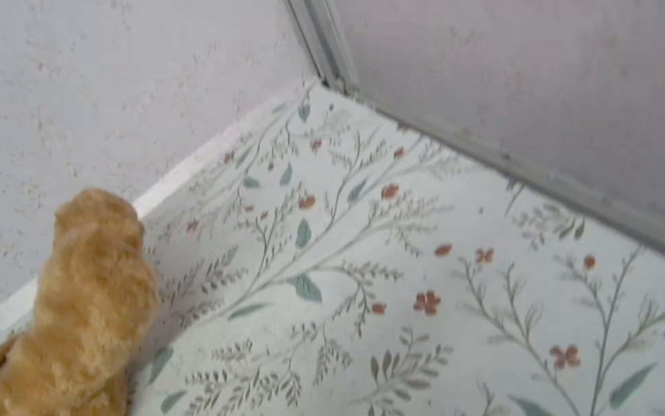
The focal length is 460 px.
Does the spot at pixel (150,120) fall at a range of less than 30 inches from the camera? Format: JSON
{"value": true}
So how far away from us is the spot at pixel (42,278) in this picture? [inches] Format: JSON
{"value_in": 9.4}
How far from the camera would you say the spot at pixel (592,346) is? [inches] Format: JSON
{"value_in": 9.3}
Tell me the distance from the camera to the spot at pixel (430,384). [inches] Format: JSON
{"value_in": 9.9}
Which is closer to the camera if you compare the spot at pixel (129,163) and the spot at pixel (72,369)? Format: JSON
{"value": "spot at pixel (72,369)"}
